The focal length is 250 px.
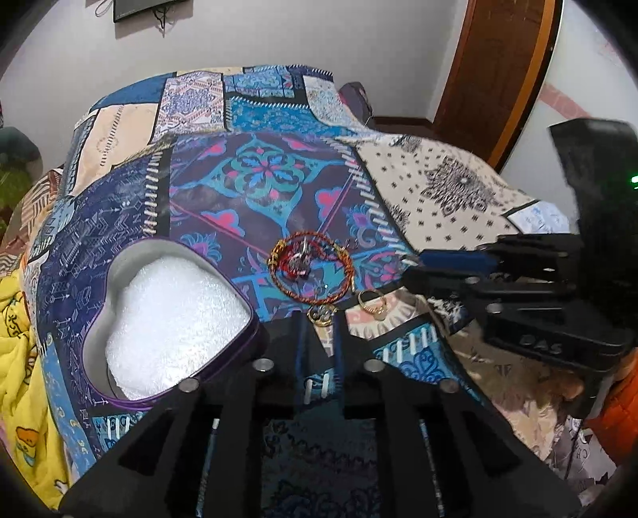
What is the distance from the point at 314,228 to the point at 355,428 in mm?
149

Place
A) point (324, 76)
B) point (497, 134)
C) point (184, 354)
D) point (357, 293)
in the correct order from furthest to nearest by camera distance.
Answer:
point (497, 134) → point (324, 76) → point (357, 293) → point (184, 354)

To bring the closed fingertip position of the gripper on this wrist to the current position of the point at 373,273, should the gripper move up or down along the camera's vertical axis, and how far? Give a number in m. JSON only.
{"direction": "up", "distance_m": 0.022}

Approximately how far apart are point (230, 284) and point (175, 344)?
4.4cm

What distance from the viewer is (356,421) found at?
109 millimetres

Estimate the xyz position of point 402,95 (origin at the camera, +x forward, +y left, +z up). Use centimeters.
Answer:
(157.8, -66.5, 129.4)

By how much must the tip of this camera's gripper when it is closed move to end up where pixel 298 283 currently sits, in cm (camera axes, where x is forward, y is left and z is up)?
(4.0, 1.5, 1.6)

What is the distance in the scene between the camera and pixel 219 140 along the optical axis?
0.230 metres

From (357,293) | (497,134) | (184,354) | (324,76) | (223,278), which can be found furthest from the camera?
(497,134)

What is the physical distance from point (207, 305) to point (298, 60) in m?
1.536

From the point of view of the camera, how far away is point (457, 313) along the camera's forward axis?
16.9 centimetres

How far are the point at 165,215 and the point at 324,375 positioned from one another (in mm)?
176

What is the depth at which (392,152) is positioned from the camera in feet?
0.929

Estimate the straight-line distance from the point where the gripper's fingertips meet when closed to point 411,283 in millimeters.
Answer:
63

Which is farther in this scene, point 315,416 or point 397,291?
point 397,291

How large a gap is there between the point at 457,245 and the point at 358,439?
184 millimetres

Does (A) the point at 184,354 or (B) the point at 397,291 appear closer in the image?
(A) the point at 184,354

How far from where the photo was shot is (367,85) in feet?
4.615

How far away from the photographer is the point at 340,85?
1345 mm

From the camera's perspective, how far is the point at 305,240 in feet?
0.631

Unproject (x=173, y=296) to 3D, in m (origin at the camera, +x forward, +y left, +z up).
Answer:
(0.120, 0.083, -0.022)

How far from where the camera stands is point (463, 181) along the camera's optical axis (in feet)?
0.773

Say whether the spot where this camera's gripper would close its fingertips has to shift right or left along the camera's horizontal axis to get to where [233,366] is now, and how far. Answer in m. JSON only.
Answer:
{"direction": "left", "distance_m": 0.043}

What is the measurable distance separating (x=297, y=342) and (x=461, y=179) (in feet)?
0.843

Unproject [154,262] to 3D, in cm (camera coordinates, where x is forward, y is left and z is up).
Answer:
(13.1, 10.6, -0.4)

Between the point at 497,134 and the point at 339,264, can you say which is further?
the point at 497,134

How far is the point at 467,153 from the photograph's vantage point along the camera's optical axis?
31.4 centimetres
